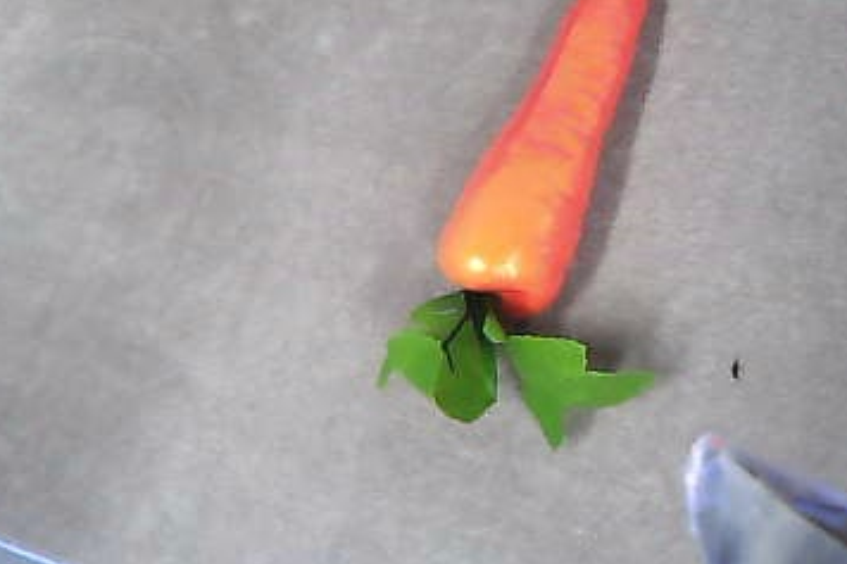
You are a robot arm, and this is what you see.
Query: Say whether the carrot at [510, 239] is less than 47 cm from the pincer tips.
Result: Yes
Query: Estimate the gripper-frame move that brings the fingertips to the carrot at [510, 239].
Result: Right by 5.5 cm, then down by 3.9 cm, then forward by 19.1 cm
